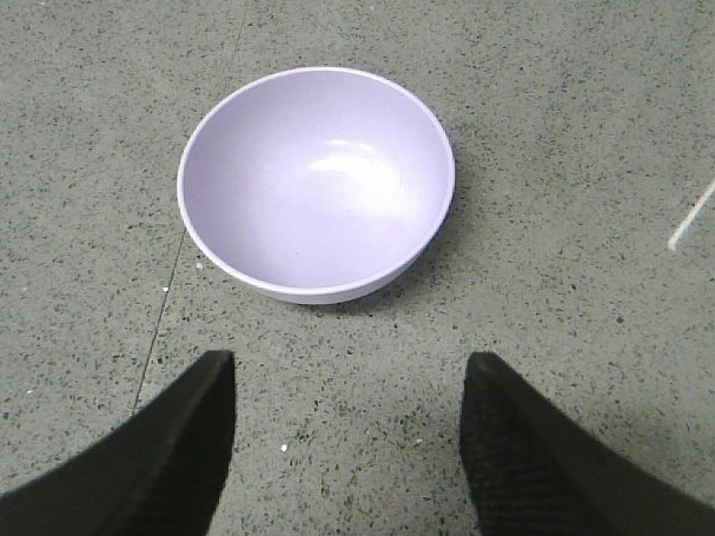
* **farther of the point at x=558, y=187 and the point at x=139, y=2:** The point at x=139, y=2
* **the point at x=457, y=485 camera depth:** 270 mm
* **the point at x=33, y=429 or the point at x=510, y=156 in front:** The point at x=33, y=429
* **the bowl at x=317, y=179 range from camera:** 337 mm
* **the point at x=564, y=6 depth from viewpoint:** 420 mm
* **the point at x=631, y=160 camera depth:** 353 mm
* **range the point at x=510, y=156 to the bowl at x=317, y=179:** 120 mm
